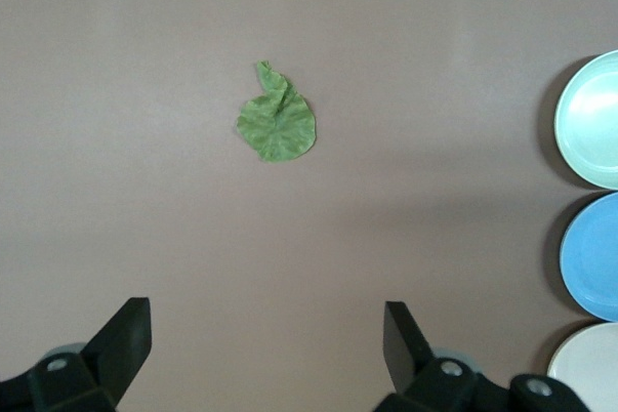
How long is a straight line from the fingertips to the green lettuce (m)? Round it. Just the number.
=> 0.44
